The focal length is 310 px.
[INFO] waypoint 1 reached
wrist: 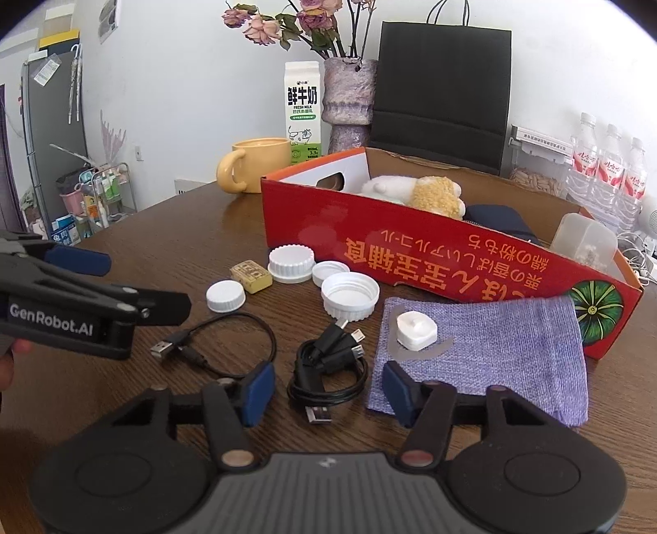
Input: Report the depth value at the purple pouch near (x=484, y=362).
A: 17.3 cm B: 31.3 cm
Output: A
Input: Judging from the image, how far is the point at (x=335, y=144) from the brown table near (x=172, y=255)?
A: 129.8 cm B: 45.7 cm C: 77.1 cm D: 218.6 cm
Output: B
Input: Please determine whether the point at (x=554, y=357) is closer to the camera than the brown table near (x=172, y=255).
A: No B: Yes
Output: B
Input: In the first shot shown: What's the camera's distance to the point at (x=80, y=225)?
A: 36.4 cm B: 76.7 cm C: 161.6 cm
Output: C
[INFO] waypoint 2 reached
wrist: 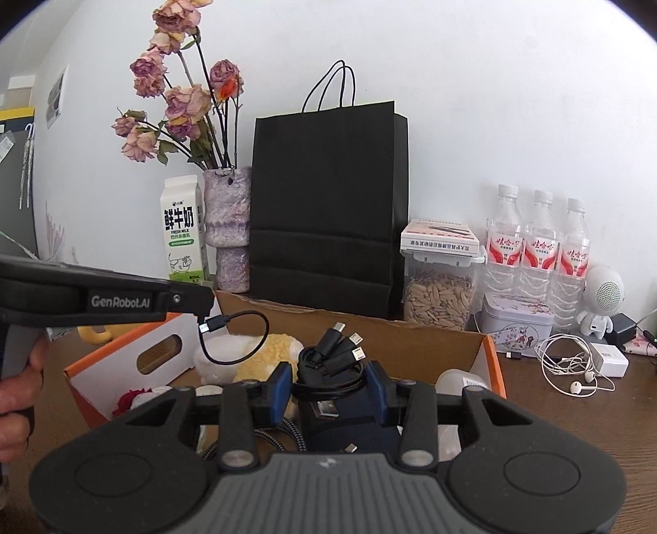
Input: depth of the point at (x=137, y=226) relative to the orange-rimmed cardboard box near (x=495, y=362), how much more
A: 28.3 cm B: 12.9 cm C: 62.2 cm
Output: C
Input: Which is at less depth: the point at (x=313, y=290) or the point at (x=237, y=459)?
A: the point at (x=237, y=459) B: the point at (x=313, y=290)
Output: A
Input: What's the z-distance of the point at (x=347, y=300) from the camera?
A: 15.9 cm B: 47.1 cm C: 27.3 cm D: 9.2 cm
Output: B
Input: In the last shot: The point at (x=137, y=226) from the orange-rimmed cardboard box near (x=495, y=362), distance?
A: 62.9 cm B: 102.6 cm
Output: B
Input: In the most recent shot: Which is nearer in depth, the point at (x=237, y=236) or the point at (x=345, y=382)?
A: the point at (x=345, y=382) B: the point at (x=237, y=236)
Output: A
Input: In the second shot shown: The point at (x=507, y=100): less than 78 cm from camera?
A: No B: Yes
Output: B
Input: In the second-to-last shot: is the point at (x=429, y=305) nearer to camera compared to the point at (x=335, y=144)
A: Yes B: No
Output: A
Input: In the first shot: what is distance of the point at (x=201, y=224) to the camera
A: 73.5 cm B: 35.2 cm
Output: B
